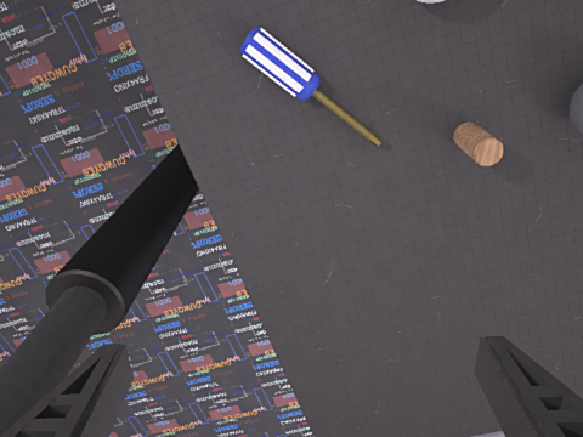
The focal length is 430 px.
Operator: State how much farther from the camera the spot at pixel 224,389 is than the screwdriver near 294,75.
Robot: 1.188 m.
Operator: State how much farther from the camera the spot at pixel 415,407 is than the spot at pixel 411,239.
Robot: 0.108 m.
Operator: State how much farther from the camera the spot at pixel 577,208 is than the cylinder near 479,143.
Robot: 0.083 m.
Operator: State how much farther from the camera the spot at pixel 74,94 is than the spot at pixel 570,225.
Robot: 0.664 m.
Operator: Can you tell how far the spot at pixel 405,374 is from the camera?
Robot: 0.545 m.
